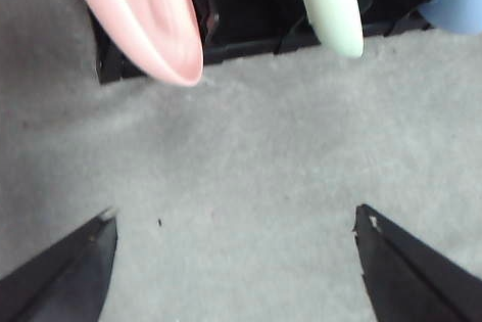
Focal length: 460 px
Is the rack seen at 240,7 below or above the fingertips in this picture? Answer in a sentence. The rack seen at 240,7 appears above the fingertips in the picture.
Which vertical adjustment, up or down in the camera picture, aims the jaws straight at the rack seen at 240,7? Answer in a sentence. For the fingers to point right at the rack seen at 240,7, the wrist-cam view says move up.
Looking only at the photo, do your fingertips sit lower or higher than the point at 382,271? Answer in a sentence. The fingertips are higher in the photo.
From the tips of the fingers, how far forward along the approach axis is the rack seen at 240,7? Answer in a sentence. For the fingertips to be even with the rack seen at 240,7, the arm must advance 32.4 cm.
